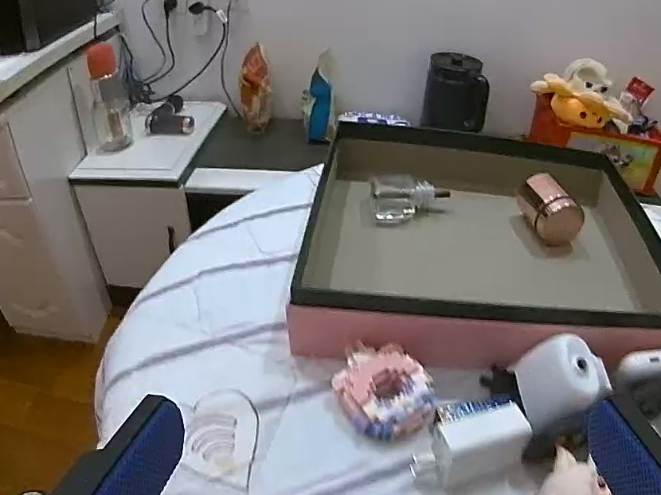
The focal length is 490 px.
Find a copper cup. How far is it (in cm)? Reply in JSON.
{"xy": [550, 210], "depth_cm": 39.9}
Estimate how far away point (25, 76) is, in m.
0.75
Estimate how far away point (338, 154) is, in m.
0.48
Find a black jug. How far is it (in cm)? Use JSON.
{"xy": [457, 91], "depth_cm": 110.0}
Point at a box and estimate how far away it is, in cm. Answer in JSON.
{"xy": [457, 285], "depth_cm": 38.0}
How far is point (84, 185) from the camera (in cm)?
98.8
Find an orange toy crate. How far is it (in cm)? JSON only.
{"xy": [639, 156], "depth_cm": 109.3}
